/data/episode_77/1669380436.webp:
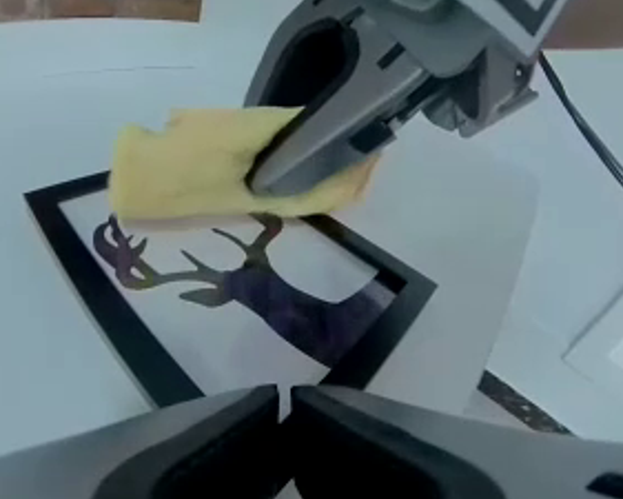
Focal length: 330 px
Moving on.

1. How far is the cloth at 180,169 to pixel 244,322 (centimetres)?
7.5
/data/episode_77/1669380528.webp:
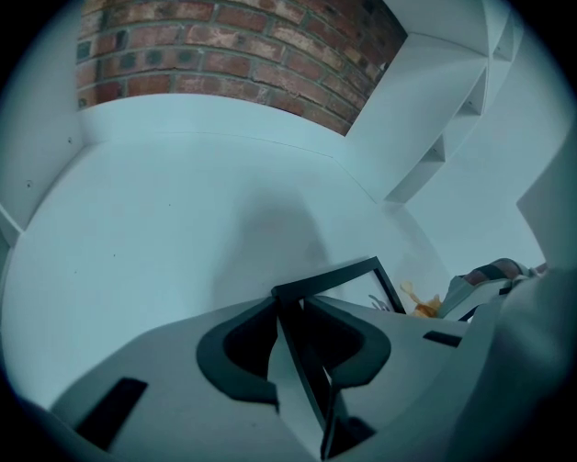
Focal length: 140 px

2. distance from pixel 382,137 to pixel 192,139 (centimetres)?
44.3
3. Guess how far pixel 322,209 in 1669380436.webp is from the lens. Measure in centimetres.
19.9
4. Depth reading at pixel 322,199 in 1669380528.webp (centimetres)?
21.8
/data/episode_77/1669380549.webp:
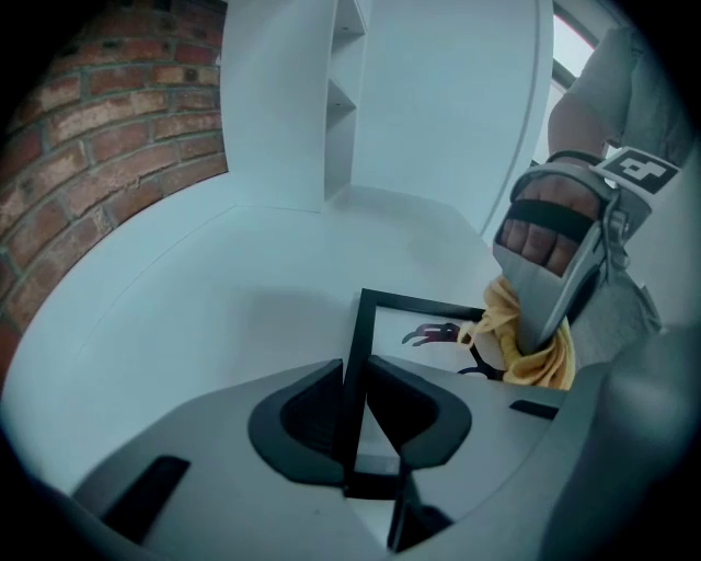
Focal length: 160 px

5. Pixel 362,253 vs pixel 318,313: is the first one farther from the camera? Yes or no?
yes
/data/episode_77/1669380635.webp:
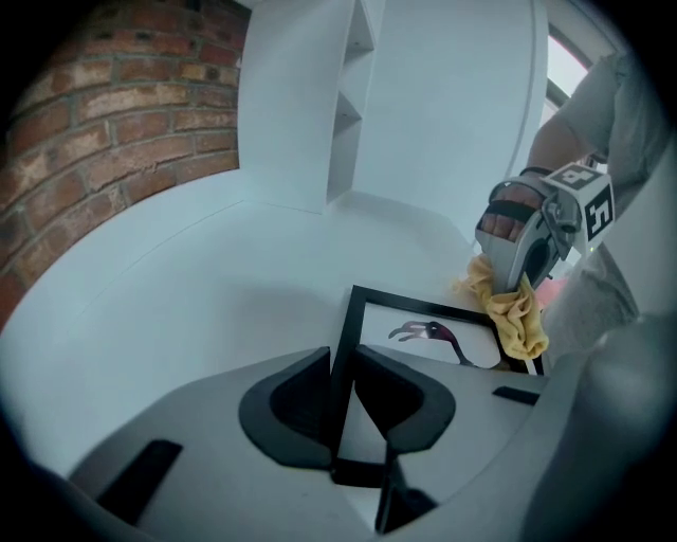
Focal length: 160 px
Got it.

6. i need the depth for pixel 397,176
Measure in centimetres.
47.5
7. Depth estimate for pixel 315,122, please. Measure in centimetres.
22.7
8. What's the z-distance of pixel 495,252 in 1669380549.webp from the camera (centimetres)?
12.5
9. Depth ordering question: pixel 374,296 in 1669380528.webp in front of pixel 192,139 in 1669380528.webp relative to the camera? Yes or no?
yes
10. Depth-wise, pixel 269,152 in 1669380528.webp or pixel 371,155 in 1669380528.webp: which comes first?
pixel 269,152 in 1669380528.webp
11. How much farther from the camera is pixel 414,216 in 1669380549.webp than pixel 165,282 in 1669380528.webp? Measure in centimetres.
26.1
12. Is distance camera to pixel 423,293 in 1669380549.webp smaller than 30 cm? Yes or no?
yes
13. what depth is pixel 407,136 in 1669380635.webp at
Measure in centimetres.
39.8
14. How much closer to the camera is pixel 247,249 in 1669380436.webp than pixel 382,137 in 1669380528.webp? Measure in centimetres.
10.4
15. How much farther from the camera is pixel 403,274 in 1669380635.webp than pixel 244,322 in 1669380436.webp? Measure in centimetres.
5.7
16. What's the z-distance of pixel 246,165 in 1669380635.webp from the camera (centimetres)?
30.5
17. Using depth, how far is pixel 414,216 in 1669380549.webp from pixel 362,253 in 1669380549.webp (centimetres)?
20.6
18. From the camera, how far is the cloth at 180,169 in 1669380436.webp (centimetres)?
14.2
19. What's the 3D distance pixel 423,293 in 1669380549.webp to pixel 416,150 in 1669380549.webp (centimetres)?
49.1
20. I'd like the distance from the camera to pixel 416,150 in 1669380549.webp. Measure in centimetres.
41.2
